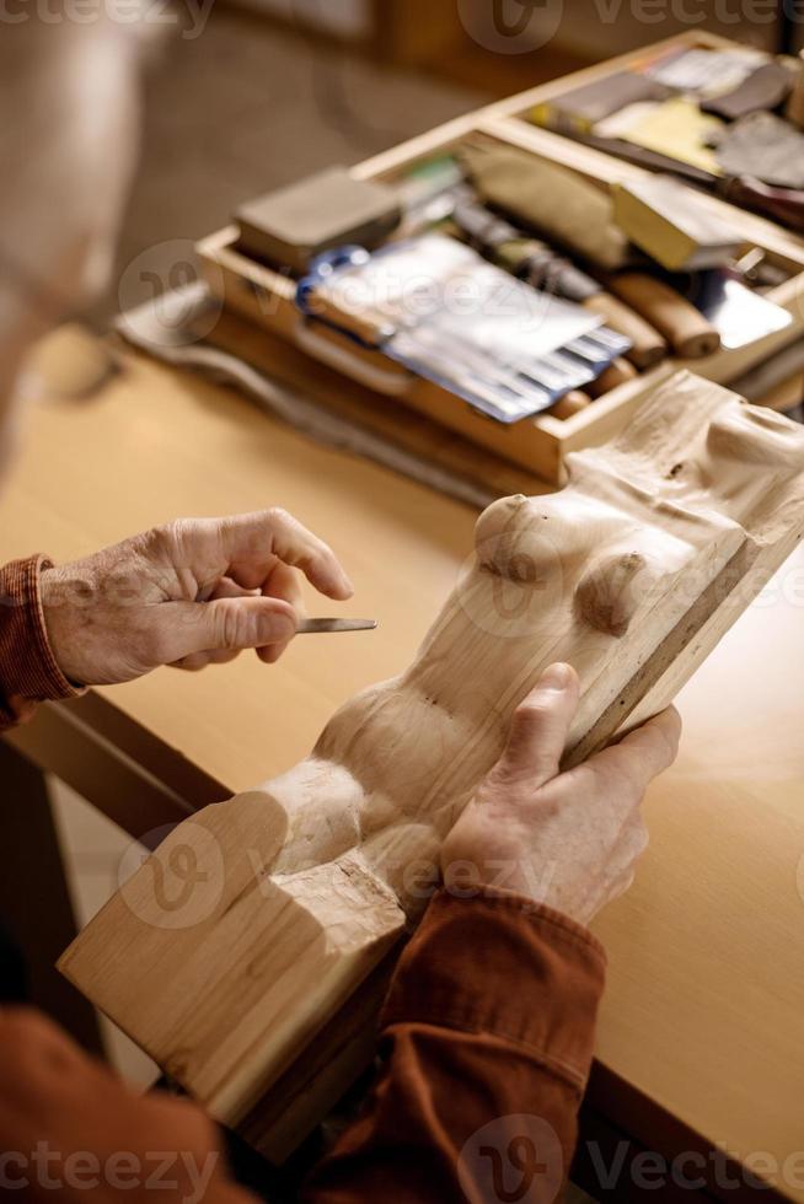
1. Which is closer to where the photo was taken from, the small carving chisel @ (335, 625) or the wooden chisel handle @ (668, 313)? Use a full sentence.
Of the small carving chisel @ (335, 625) and the wooden chisel handle @ (668, 313), the one in front from the camera's view is the small carving chisel.
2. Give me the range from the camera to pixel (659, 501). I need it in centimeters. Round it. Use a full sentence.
The camera sees pixel (659, 501) at a depth of 81cm.
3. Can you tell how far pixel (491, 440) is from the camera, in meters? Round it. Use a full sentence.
Pixel (491, 440) is at a depth of 1.04m.
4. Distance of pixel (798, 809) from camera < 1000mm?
Yes.
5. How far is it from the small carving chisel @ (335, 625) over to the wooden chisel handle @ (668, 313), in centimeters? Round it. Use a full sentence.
The straight-line distance between the small carving chisel @ (335, 625) and the wooden chisel handle @ (668, 313) is 31cm.
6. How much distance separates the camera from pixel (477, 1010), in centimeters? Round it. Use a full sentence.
Along the camera's viewing axis, pixel (477, 1010) is 70cm out.
